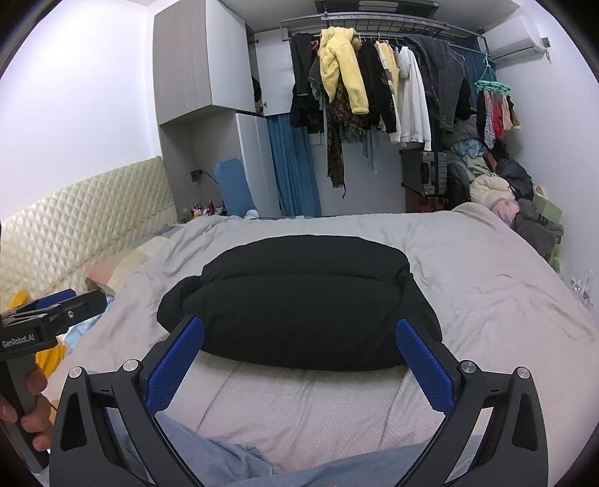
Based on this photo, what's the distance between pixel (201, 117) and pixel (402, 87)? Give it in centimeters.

Around 151.1 centimeters, point to point.

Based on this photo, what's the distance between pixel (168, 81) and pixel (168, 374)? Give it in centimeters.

Around 176.0 centimeters, point to point.

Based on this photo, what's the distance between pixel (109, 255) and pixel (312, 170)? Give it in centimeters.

Around 207.9 centimeters, point to point.

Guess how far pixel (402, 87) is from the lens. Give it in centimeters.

About 121.3 centimeters from the camera.

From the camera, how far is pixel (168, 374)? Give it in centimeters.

It's 7.1 centimeters away.

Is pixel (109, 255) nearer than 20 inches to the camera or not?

no

